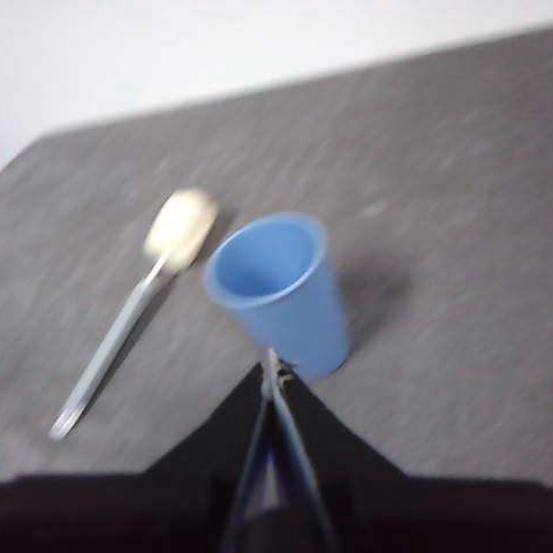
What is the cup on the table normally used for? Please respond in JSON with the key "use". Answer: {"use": "holding drinks"}
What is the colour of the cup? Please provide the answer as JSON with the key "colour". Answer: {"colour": "blue"}
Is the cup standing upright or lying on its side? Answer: Standing upright
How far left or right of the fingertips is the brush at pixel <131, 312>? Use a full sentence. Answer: Relative to the jaws, the side-to-side position of the brush at pixel <131, 312> is 13.6 centimetres to the left.
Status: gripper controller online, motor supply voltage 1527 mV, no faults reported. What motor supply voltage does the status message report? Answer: 1527 mV
